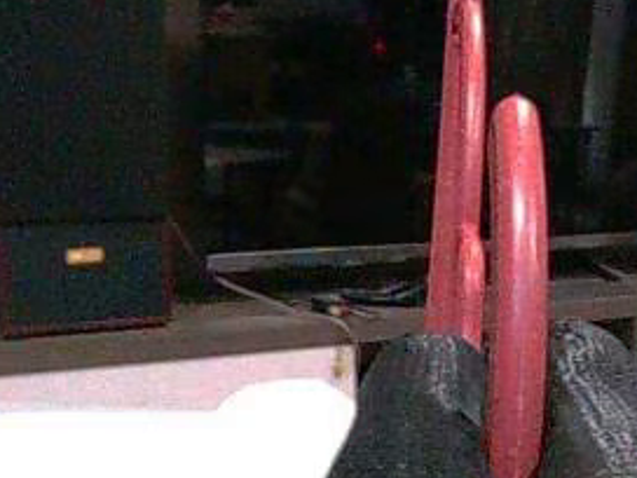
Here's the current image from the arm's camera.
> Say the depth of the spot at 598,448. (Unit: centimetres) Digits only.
7.1
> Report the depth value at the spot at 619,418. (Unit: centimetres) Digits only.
7.5
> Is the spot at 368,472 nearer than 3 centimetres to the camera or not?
No
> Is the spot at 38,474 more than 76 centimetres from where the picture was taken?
No
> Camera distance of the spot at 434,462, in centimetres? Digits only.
6.9
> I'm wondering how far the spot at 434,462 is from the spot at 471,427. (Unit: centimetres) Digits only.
0.7
